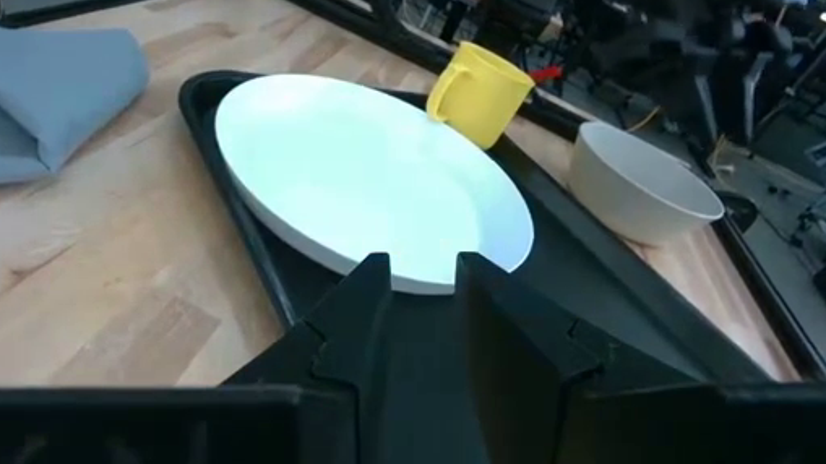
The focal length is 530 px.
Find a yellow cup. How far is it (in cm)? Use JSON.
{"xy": [482, 86], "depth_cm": 50.3}
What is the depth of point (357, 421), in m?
0.063
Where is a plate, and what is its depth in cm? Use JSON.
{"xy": [364, 182], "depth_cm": 42.6}
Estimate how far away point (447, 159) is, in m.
0.494
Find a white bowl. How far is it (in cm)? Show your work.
Pixel: (623, 195)
Edge pixels: (571, 155), (701, 224)
Size in the image = √((701 - 571)² + (224 - 155)²) = 147 px
Real size ≈ 14.1 cm
Depth = focal length × real size / size in the image = 530 × 14.1 / 147 = 50.8 cm
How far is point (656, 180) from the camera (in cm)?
61.5
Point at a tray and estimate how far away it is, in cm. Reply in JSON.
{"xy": [585, 268], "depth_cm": 46.6}
